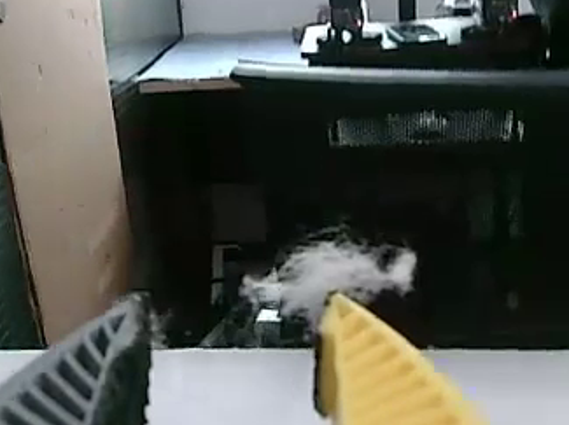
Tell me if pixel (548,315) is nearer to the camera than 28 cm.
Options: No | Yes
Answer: No
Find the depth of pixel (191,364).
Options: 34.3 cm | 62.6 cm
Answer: 62.6 cm
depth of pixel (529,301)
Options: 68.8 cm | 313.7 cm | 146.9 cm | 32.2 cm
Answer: 68.8 cm
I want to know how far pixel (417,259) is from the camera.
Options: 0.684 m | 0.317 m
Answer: 0.684 m
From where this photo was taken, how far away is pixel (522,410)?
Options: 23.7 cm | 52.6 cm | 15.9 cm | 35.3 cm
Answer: 52.6 cm
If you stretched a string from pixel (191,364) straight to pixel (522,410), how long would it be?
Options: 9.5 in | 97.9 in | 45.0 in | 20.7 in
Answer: 9.5 in
